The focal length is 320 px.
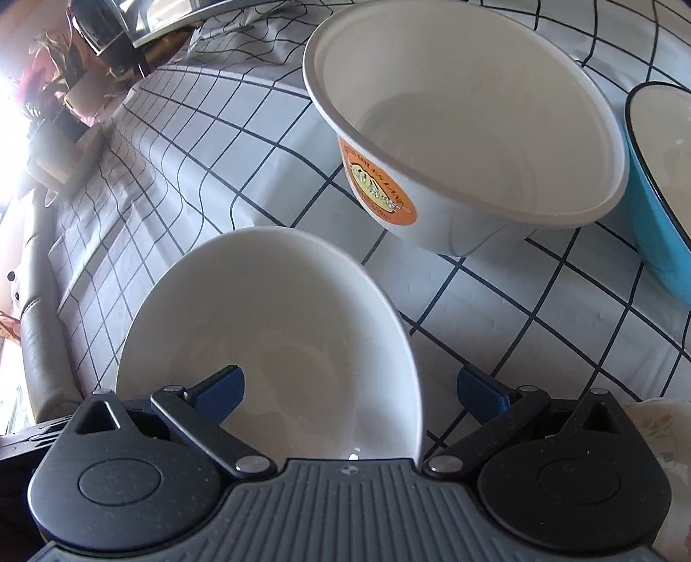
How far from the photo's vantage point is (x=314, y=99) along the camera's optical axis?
0.100 metres

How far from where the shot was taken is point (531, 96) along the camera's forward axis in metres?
0.138

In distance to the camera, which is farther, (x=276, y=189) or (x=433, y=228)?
(x=276, y=189)

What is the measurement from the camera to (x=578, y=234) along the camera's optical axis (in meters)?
0.154

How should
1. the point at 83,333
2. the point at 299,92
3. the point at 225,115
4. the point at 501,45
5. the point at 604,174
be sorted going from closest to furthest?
the point at 604,174, the point at 501,45, the point at 299,92, the point at 225,115, the point at 83,333

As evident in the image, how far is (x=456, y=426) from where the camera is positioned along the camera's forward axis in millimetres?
143

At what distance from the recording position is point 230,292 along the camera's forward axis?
16.1 centimetres

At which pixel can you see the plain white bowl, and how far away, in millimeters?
(274, 341), 158 millimeters

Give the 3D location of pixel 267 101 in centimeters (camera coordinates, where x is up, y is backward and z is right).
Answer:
(13.3, -21.2, -5.8)

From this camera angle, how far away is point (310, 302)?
144mm

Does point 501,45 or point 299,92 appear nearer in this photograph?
point 501,45

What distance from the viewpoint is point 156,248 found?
0.877ft

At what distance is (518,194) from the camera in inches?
6.61

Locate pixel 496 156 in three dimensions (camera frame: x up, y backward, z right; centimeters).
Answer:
(7.8, -17.9, 9.4)

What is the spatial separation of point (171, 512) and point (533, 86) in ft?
0.712

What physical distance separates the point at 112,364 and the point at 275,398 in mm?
198

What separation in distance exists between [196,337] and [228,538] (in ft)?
0.468

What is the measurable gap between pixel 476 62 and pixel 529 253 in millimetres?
114
